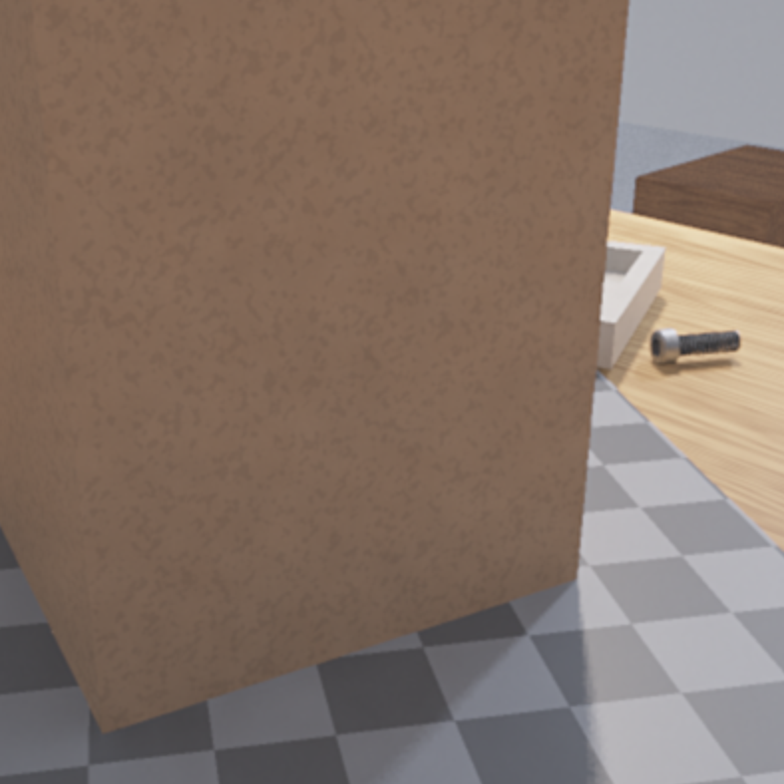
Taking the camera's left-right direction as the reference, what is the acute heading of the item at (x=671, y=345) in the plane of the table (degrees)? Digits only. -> 14
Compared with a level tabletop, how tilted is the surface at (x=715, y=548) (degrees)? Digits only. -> 0
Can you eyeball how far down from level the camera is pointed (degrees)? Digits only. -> 24
